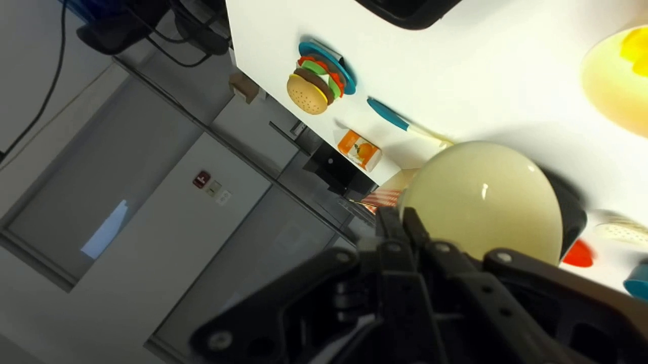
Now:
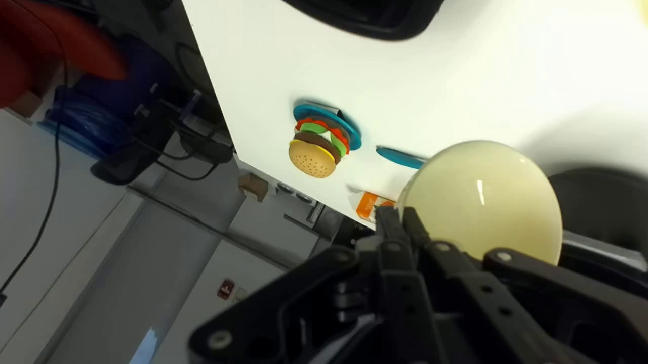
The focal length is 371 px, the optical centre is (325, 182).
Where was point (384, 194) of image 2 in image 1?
[366, 136]
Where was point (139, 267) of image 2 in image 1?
[119, 141]
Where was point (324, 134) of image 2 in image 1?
[323, 76]
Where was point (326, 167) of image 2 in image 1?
[318, 107]
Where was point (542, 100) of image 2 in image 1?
[511, 106]
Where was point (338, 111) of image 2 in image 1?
[340, 58]
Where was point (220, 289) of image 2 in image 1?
[196, 178]
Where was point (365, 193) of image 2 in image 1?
[350, 131]
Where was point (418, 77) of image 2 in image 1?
[417, 54]
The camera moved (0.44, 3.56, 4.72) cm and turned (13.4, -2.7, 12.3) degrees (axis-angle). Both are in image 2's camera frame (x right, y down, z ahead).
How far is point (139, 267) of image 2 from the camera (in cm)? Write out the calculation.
Same point in image 1: (119, 141)
Lens distortion: small
With the camera's turn undone = (119, 141) rotated by (-13.4, 2.7, -12.3) degrees = (144, 270)
Disparity in x = 144 - 139 = 5 px, too small to triangulate
Depth by eye ≈ 250.8 cm
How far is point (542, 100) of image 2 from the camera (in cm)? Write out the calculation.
Same point in image 1: (511, 106)
Lens distortion: small
With the camera's turn undone = (511, 106) rotated by (-13.4, 2.7, -12.3) degrees = (516, 153)
Disparity in y = 153 - 100 = 53 px
Pixels from centre = 153 - 182 = -29 px
Depth = (focal length · move down - pixels from centre · move ahead) / disparity = (371 · 3.56 - (-29) · 4.72) / 53 = (1320.76 - (-136.88)) / 53 = 1457.64 / 53 = 27.5 cm
